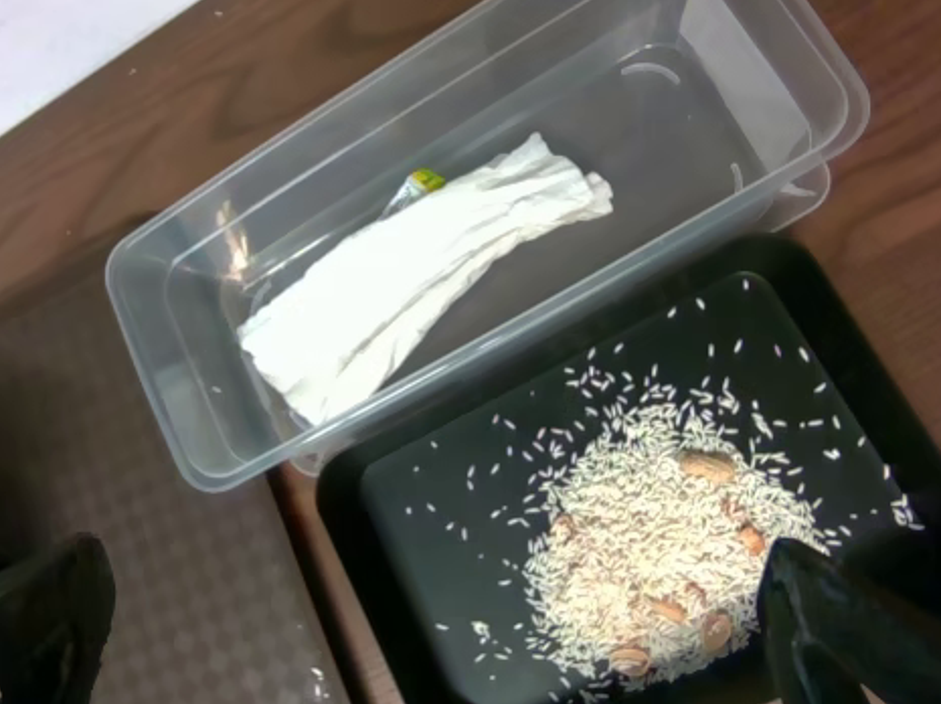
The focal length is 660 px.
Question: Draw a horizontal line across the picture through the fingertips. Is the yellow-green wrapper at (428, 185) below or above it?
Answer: above

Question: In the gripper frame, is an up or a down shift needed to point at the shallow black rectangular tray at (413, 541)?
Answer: down

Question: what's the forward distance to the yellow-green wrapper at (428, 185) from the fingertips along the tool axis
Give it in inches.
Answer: 11 in

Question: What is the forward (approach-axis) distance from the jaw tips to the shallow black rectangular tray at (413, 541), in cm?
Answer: 22 cm

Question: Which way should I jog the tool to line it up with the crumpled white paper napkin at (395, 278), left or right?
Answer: left

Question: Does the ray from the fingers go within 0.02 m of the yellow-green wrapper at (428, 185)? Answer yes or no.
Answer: yes

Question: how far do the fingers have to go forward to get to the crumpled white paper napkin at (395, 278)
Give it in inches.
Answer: 10 in

